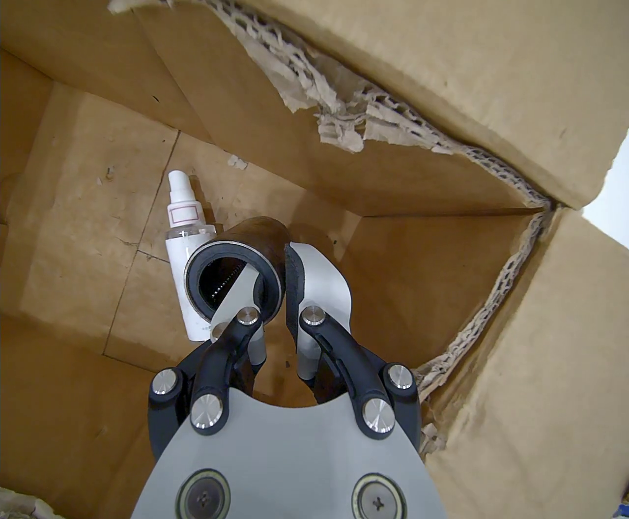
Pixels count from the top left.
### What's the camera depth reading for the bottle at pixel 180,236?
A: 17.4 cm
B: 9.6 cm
A

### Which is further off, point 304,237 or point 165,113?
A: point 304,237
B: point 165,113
A

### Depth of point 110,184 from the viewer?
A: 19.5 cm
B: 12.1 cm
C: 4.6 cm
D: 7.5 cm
A

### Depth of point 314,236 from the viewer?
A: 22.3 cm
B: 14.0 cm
A

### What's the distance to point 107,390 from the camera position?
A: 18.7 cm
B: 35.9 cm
A

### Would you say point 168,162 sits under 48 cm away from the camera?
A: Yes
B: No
A

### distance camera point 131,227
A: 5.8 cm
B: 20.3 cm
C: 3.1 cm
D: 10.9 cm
B

